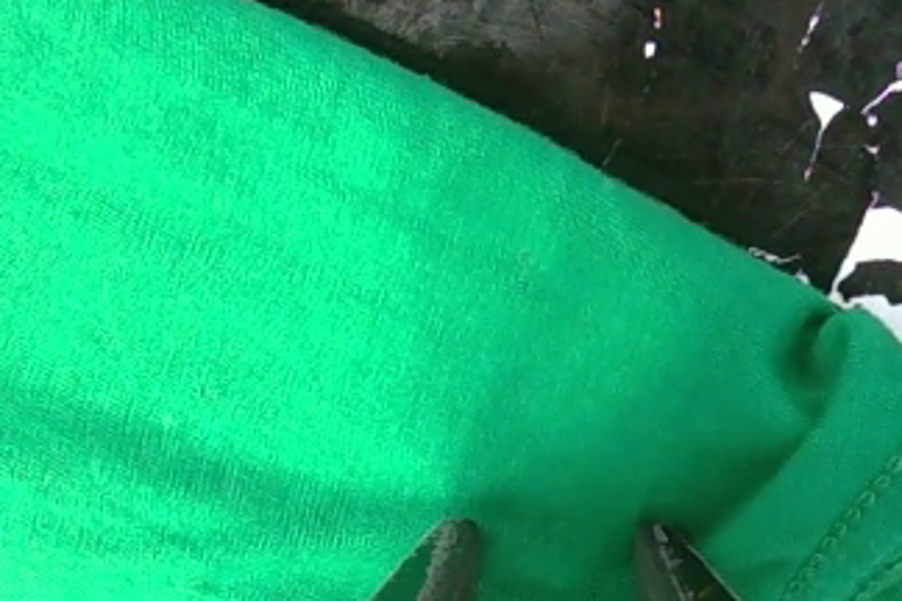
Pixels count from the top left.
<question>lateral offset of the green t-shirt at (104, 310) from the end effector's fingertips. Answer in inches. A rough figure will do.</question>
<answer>2 inches left</answer>
